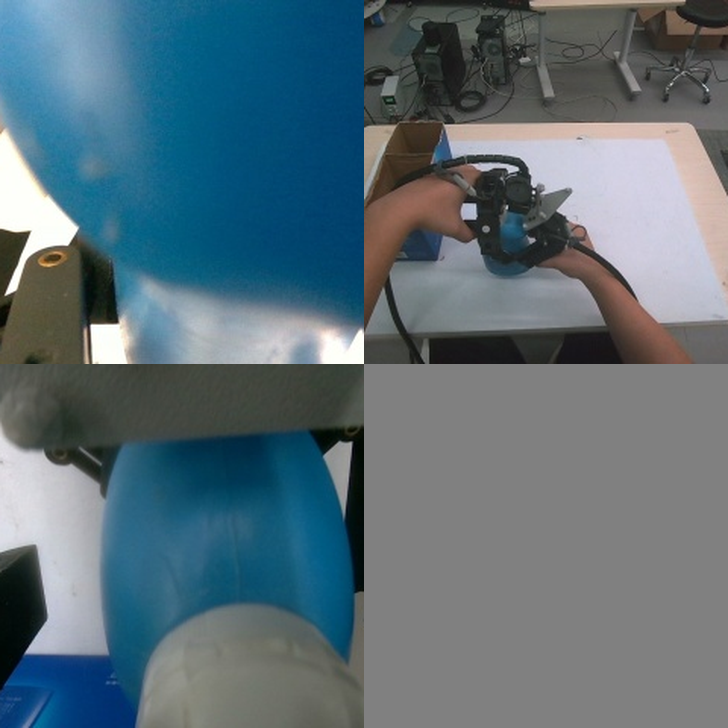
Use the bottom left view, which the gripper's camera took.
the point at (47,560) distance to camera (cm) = 27.3
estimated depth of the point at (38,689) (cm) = 26.2
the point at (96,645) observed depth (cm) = 29.9
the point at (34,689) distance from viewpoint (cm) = 26.2
